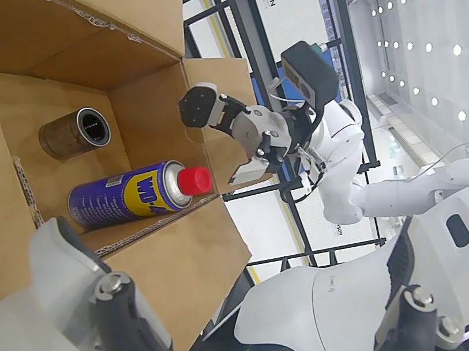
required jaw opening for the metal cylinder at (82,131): 50 mm
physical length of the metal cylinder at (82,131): 84 mm
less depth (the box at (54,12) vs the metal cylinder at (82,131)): the box
